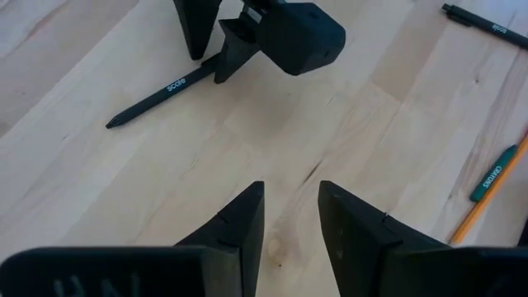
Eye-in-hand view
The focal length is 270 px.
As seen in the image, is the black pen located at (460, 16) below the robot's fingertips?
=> no
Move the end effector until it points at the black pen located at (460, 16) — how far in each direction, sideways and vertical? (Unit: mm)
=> right by 225 and up by 100
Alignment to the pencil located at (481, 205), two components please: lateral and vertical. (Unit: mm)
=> right by 220 and down by 97
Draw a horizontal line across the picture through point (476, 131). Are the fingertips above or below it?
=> below
